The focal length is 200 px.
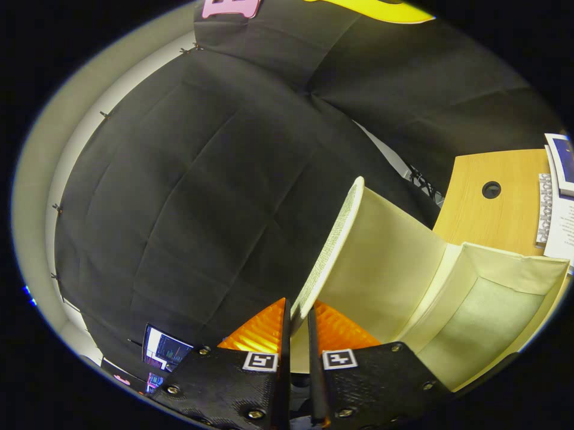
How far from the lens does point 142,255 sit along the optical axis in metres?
0.655

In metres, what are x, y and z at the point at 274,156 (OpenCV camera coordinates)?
(-0.050, -0.248, 0.700)

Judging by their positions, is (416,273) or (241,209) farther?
(241,209)

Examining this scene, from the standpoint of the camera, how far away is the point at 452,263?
0.180 meters

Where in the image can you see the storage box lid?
(329,251)

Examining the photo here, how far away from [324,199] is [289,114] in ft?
1.358

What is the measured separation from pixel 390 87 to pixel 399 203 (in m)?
0.595

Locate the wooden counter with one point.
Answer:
(499, 215)

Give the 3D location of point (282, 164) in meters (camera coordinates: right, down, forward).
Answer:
(-0.018, -0.215, 0.707)

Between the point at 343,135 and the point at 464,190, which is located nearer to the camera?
the point at 464,190

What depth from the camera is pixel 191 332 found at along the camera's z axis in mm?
714

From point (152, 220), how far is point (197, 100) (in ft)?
1.956

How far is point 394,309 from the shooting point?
18.3 cm

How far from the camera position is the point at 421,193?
2.810 ft

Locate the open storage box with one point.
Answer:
(478, 316)

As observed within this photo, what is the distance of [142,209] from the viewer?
2.112ft

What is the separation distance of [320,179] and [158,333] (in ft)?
3.623

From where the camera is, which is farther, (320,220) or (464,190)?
(320,220)

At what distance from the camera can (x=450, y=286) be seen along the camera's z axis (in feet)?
0.590

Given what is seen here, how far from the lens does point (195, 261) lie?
693 mm
